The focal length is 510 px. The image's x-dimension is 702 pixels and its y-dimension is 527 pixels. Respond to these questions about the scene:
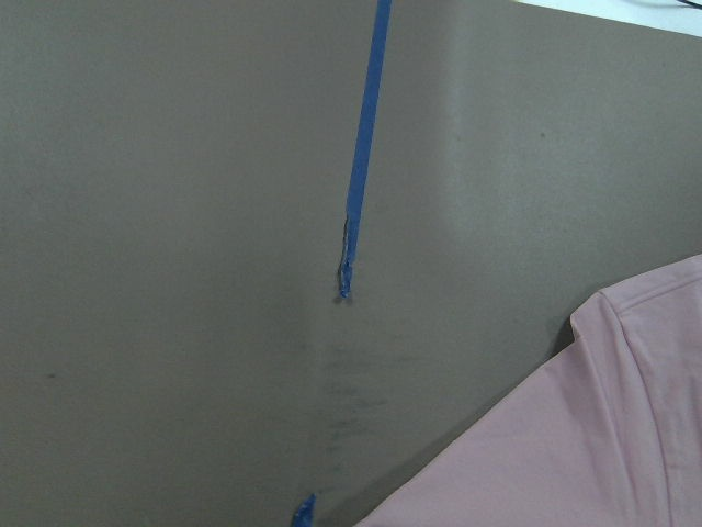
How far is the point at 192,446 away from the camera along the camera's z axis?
26.7 centimetres

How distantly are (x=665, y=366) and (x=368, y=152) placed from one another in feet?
0.736

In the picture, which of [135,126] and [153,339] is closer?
[153,339]

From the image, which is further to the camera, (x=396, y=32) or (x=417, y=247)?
(x=396, y=32)

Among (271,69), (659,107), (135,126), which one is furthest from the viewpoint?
(659,107)

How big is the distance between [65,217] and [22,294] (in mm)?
50

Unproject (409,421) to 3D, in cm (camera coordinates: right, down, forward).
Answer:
(3.2, 8.5, 28.1)

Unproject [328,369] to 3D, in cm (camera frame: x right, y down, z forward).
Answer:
(-1.3, 5.8, 28.6)

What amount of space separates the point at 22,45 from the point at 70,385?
22.9cm

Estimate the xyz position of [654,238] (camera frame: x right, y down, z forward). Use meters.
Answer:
(0.198, -0.018, 0.333)

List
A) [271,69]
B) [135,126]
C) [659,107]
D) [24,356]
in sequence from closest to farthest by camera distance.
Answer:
[24,356]
[135,126]
[271,69]
[659,107]

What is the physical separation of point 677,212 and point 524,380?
0.163 meters

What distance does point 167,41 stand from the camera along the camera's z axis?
346 mm

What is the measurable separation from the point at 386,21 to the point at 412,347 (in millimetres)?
236

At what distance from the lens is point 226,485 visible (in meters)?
0.262

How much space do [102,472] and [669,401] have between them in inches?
12.48

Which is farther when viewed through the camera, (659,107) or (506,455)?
(659,107)

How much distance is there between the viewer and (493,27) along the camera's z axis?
1.235 ft

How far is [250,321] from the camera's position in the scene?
290 mm

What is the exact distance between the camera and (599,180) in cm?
34.3

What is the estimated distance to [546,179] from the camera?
0.340 m

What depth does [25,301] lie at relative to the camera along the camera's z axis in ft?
0.927

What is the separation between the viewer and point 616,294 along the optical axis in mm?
316
